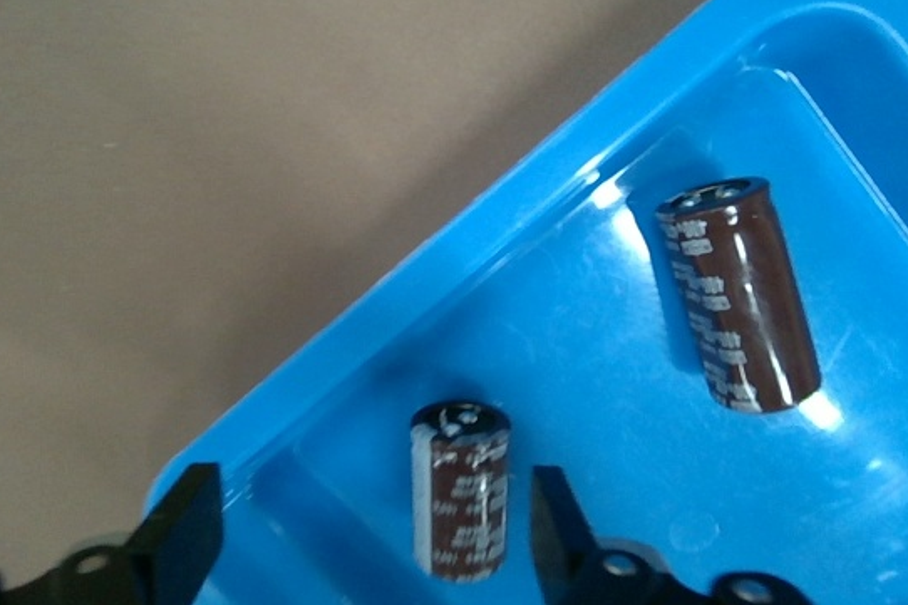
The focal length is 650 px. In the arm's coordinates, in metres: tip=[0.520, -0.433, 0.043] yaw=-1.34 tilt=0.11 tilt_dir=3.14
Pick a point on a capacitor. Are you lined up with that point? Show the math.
Capacitor: pixel (459, 486)
Going straight down, the gripper lands at: (387, 427)
Gap right in the picture ≈ 0.022 m
Gap up in the picture ≈ -0.006 m
Picture right, in the arm's axes = (cos(yaw), sin(yaw)) = (cos(-1.34), sin(-1.34)) = (0.229, -0.973)
Picture up, in the arm's axes = (-sin(yaw), cos(yaw)) = (0.973, 0.229)
Move = gap right × picture right + gap up × picture up = 0.022 × (0.229, -0.973) + (-0.006) × (0.973, 0.229) = (-0.001, -0.023) m
Target = tip + move = (0.520, -0.433) + (-0.001, -0.023) = (0.519, -0.456) m
Distance to move = √((-0.001)² + (-0.023)²) = 0.023 m
Lined up (within 0.02 m)? 0.023 ≥ 0.02, so no
